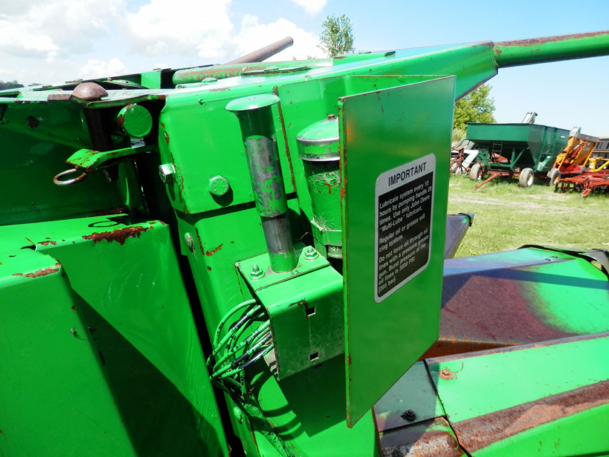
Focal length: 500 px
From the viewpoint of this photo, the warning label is fifty-seven centimetres away.
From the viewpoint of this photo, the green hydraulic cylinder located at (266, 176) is fifty-nine centimetres away.
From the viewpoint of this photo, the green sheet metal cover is fifty-seven centimetres away.
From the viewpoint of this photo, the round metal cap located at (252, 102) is fifty-six centimetres away.
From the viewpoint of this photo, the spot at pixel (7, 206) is seventy-three centimetres away.
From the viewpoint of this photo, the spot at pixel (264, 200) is sixty centimetres away.
